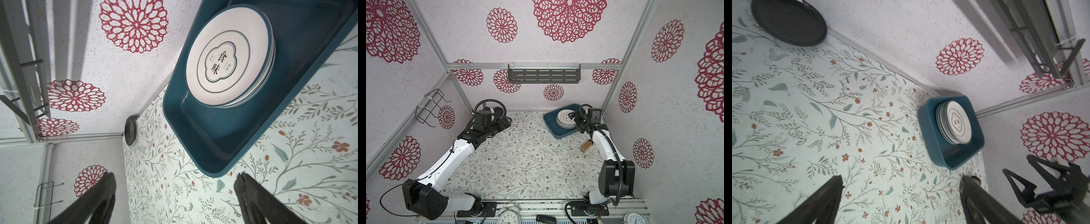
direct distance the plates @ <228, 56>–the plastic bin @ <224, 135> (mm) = 164
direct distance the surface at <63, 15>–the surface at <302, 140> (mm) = 516
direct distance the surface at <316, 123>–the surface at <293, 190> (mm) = 108
